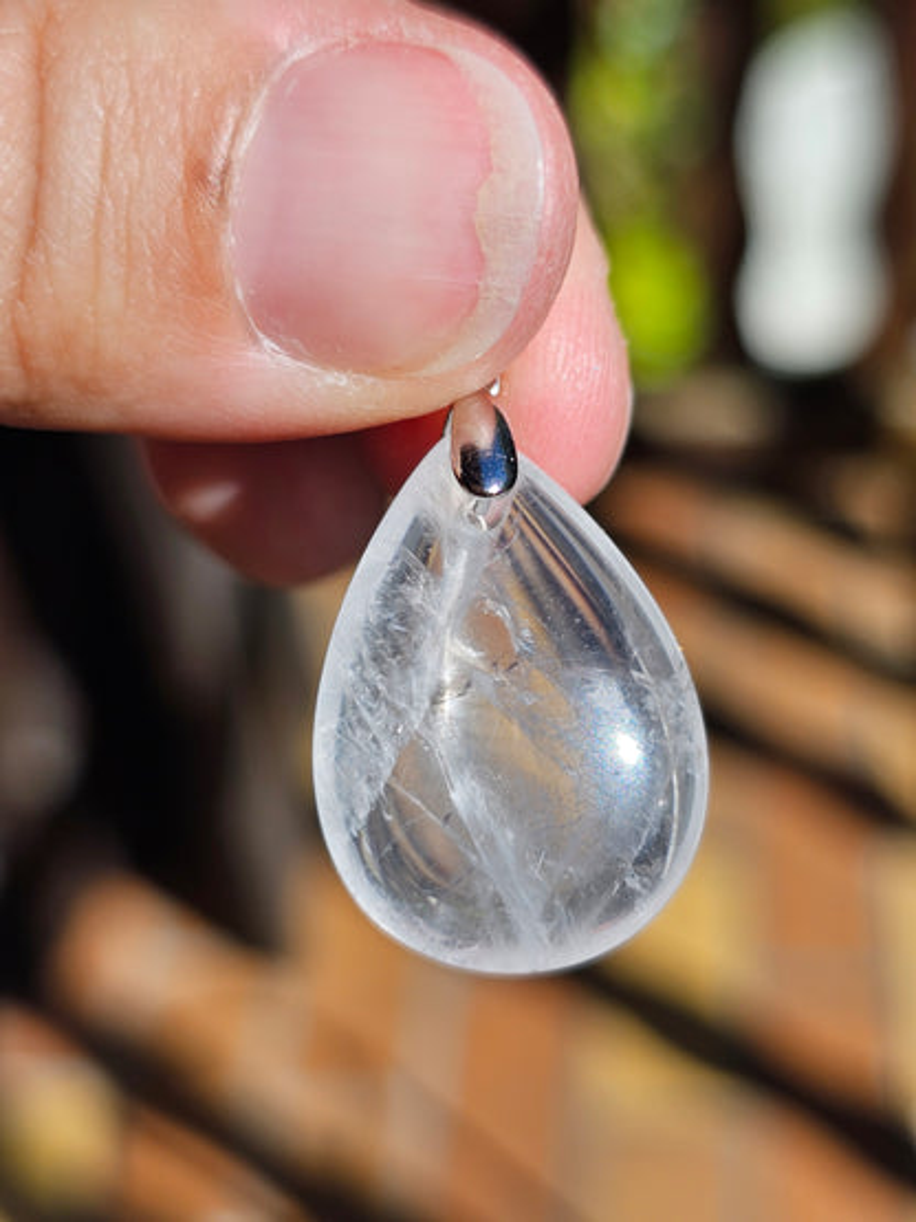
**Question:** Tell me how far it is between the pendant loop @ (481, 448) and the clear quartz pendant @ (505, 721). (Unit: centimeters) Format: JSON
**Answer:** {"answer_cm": 1.4}

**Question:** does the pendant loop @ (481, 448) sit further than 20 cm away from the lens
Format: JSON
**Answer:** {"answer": false}

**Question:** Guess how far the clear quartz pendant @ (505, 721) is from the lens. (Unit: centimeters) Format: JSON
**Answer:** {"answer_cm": 11.5}

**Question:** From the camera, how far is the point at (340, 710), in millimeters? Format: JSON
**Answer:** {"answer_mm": 115}

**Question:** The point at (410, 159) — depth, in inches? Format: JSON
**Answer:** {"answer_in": 4.5}

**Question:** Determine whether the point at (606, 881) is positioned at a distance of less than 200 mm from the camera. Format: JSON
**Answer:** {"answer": true}

